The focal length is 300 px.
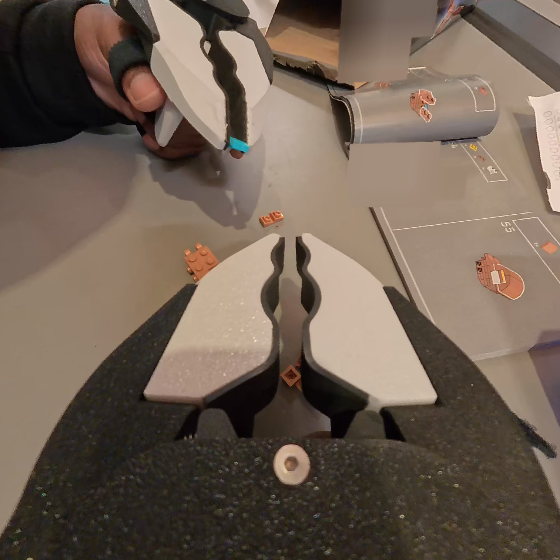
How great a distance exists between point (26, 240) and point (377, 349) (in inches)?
9.70

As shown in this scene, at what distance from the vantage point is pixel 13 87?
22.7cm

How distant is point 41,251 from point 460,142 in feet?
1.135

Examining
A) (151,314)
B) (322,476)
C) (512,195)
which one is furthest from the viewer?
(512,195)

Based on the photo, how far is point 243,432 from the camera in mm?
153

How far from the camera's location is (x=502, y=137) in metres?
0.264

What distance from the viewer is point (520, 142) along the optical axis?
0.860ft

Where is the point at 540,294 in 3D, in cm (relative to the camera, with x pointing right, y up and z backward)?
(16.7, -0.8, -18.5)

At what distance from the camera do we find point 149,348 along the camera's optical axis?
3.01 inches

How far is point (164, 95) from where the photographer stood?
0.512ft

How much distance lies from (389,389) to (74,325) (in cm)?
18.4

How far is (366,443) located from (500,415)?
31 mm

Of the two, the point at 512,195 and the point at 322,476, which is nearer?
the point at 322,476

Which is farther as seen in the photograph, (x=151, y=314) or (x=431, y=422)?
(x=151, y=314)

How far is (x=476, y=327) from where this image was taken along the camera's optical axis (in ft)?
0.573

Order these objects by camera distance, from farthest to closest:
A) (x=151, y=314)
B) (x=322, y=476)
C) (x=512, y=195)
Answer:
(x=512, y=195) > (x=151, y=314) > (x=322, y=476)

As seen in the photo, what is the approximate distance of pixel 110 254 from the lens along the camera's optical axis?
0.676ft

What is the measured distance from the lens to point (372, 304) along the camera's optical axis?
3.49 inches

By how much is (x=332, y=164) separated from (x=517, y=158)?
0.166 meters

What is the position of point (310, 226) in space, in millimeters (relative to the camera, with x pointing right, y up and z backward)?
(23, 41, -217)

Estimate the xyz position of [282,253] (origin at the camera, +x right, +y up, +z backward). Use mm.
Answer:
(1, 11, -121)

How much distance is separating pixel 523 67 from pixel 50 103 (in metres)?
0.507
